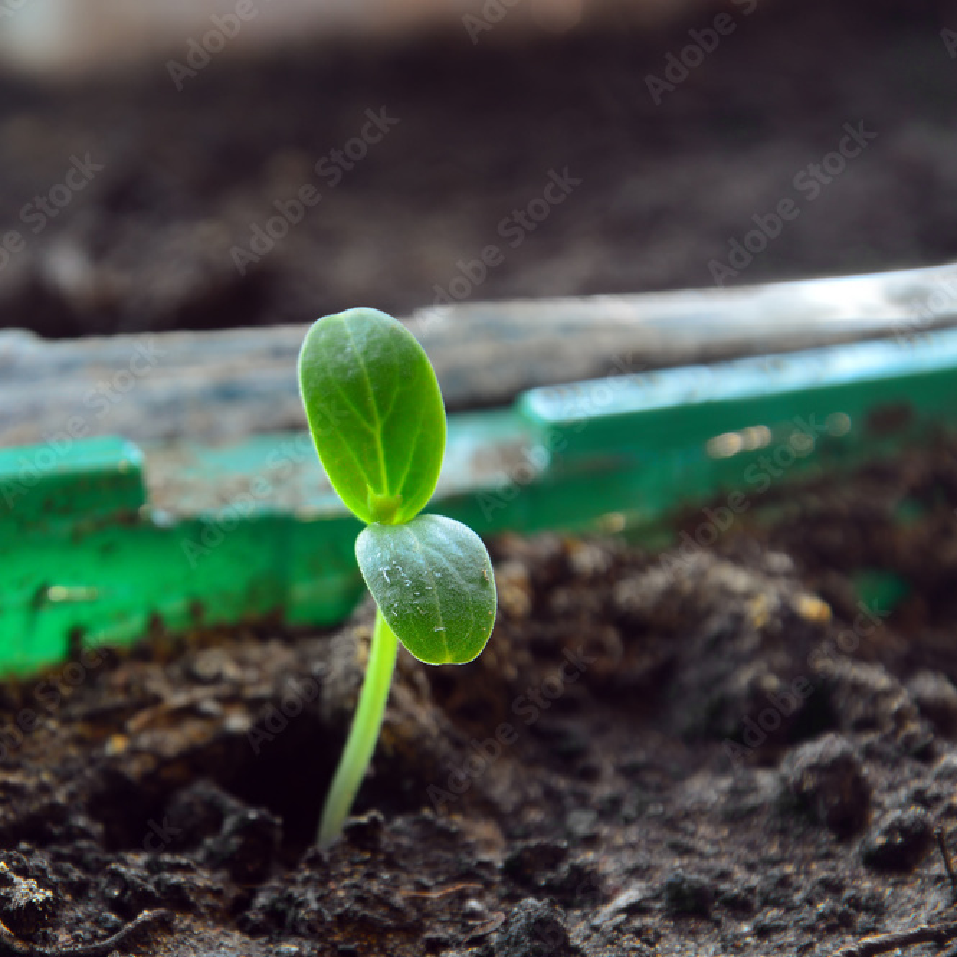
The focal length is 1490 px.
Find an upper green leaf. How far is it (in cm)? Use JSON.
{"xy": [373, 413], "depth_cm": 17.2}
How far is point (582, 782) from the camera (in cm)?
21.0
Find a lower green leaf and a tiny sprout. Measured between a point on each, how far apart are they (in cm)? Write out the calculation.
Lower green leaf: pixel (431, 586), depth ≈ 16.2 cm
Tiny sprout: pixel (389, 495), depth ≈ 17.8 cm
Difference in the image plane ≈ 1.1 cm
Depth difference = 17.8 - 16.2 = 1.6 cm
Total distance = √(difference in the image plane² + depth difference²) = √(1.1² + 1.6²) = 1.9 cm
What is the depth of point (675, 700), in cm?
22.6
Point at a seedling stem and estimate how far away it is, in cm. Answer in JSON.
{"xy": [360, 730], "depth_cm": 18.9}
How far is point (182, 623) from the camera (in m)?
0.222
